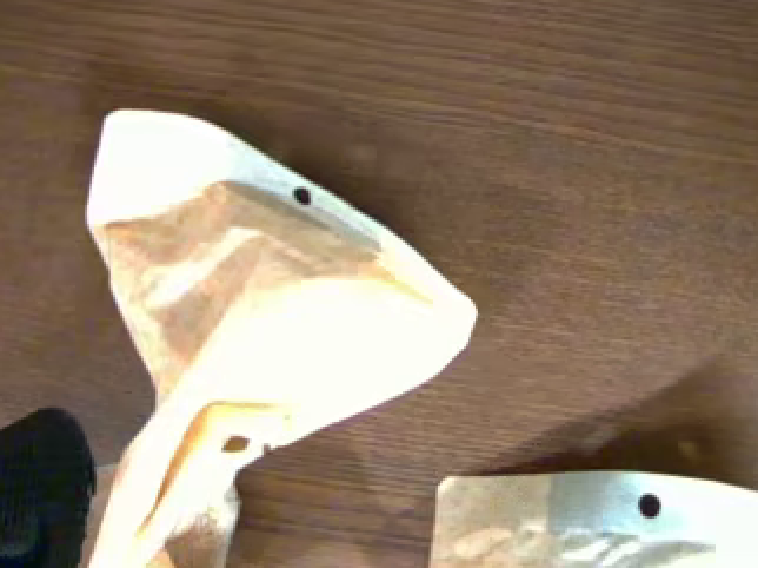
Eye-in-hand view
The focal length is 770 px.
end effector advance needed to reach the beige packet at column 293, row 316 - 13.6 centimetres
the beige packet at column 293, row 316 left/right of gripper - left
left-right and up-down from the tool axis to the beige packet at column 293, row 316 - left: 6.5 centimetres and down: 8.0 centimetres
